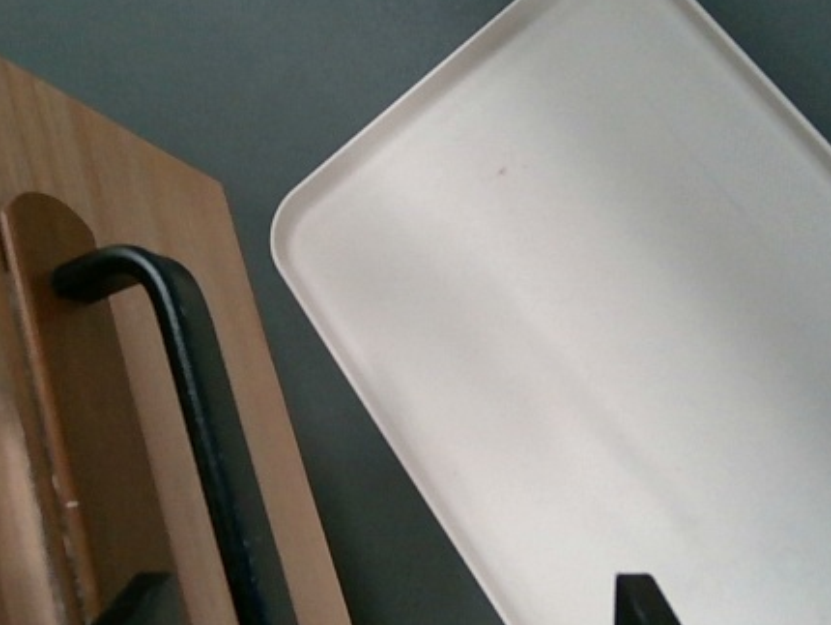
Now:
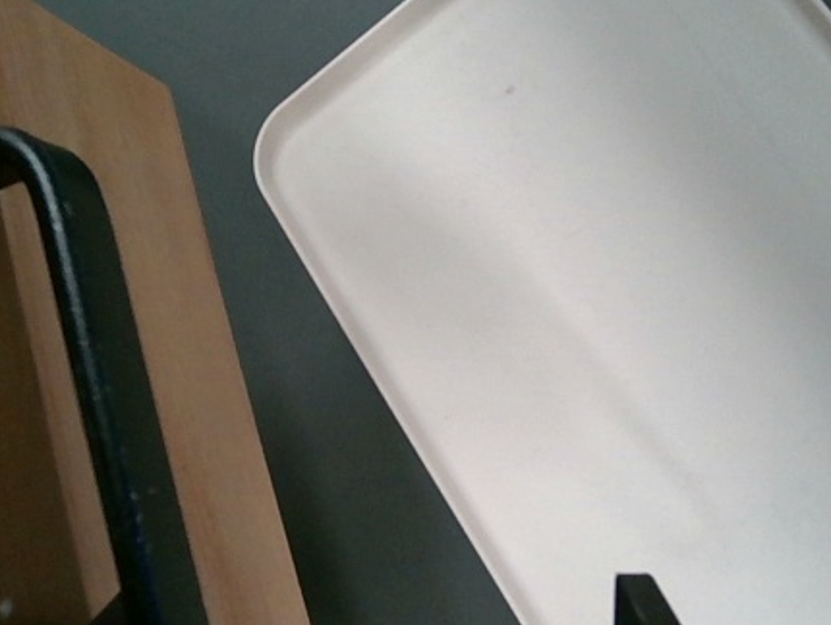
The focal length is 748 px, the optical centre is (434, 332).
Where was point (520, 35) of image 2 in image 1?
[510, 122]
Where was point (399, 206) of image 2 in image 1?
[405, 277]
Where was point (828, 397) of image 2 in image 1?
[804, 442]
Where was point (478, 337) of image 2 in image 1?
[482, 396]
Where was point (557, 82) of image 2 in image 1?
[545, 162]
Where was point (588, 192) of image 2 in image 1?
[577, 261]
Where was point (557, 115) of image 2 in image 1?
[546, 192]
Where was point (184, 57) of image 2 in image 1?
[204, 146]
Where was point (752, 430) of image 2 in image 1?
[737, 475]
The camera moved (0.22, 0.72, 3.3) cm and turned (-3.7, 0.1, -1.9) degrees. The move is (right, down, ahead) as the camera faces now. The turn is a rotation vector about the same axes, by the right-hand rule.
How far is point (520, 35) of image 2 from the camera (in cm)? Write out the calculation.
Match in image 1: (510, 122)
Lens distortion: small
Corrected for the turn = (510, 122) rotated by (3.7, -0.1, 1.9) degrees = (518, 72)
Disparity in y = 72 − 35 = 37 px
Pixels from centre = 72 − 332 = -260 px
Depth = (focal length × move down − pixels from centre × move ahead) / disparity = (748 × 0.72 − (-260) × 3.3) / 37 = (538.56 − (-858)) / 37 = 1396.56 / 37 = 37.7 cm
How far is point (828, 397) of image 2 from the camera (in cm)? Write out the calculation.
Match in image 1: (804, 442)
Lens distortion: small
Corrected for the turn = (804, 442) rotated by (3.7, -0.1, 1.9) degrees = (796, 405)
Disparity in x = 796 − 828 = -32 px
Pixels from centre = 796 − 434 = 362 px
Depth = (focal length × move right − pixels from centre × move ahead) / disparity = (748 × 0.22 − 362 × 3.3) / (-32) = (164.56 − 1194.6) / (-32) = -1030.04 / (-32) = 32.2 cm
